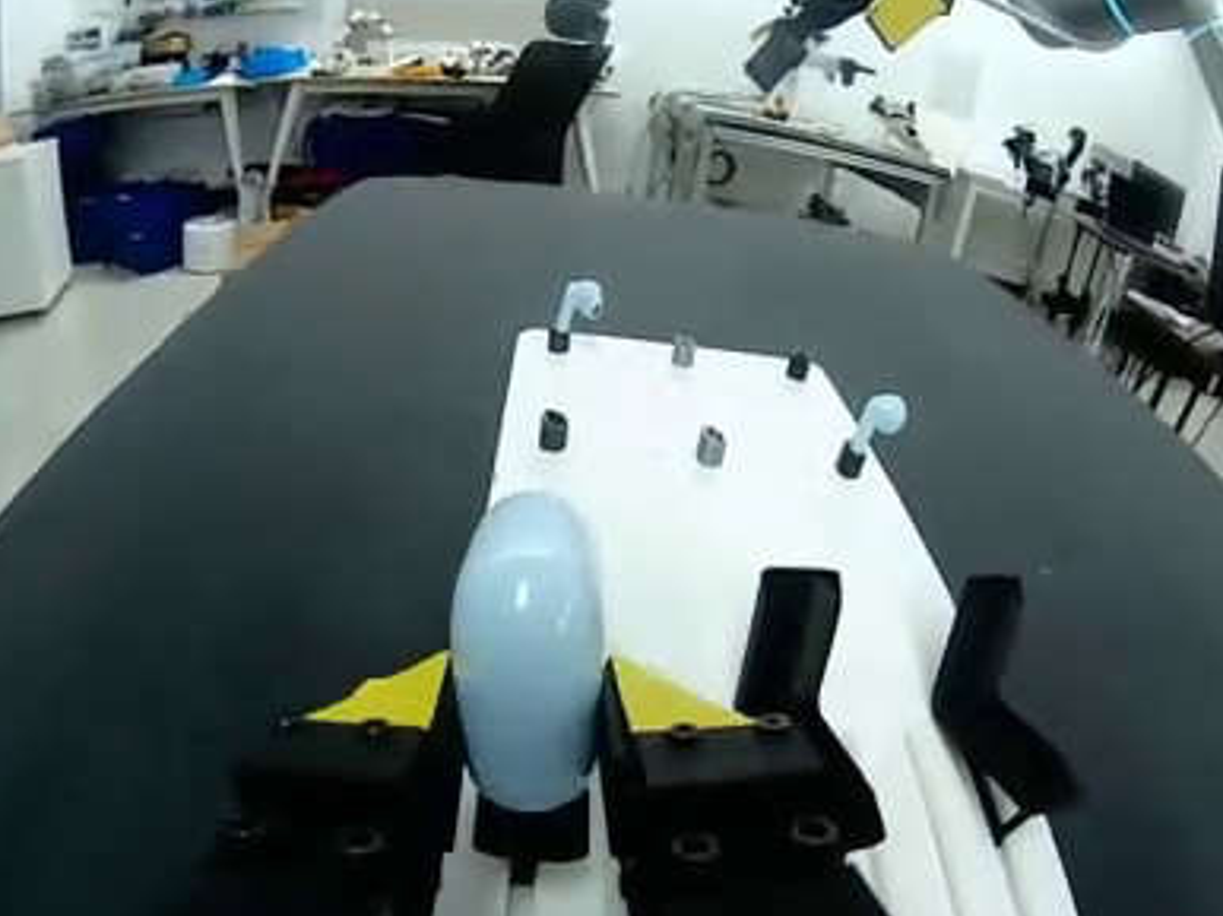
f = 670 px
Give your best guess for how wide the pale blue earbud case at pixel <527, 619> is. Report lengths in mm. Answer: 23 mm
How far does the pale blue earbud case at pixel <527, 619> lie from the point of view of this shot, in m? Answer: 0.094 m
